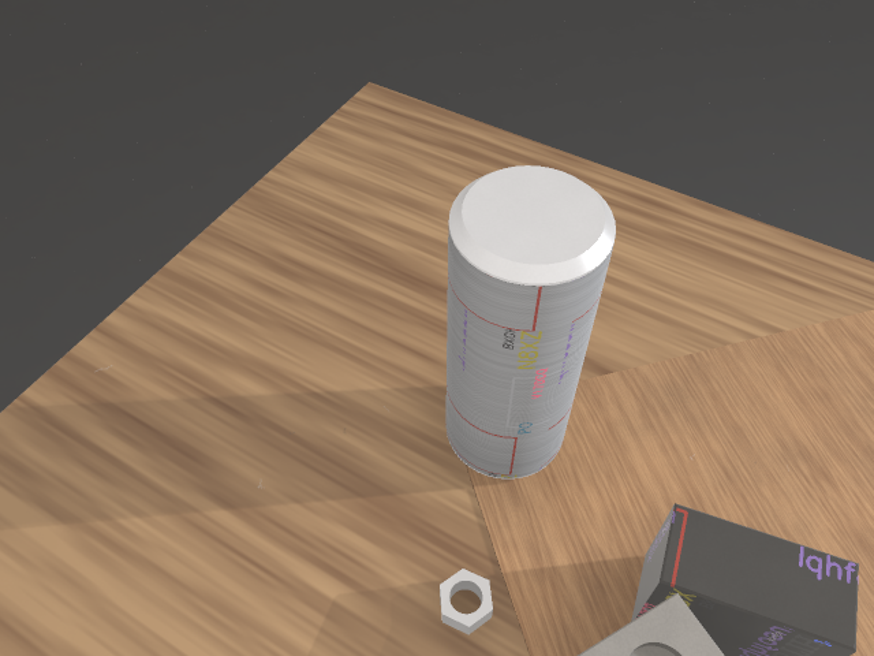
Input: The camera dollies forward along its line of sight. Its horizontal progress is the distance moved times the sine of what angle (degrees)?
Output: 38 degrees.
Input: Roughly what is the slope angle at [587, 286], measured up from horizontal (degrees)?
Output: 90 degrees.
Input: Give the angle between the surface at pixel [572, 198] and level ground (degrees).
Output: 0 degrees.
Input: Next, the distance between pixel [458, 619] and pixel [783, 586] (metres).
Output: 0.114 m.
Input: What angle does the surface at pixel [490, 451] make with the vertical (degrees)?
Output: 0 degrees.
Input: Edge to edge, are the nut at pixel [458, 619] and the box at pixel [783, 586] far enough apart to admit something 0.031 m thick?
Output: Yep.
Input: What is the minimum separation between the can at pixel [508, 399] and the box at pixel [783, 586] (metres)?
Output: 0.053 m.
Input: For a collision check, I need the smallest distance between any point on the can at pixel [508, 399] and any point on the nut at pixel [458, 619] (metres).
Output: 0.044 m.
